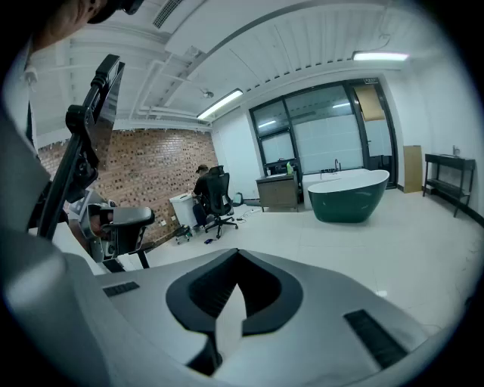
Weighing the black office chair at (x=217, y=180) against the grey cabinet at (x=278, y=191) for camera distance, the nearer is the black office chair.
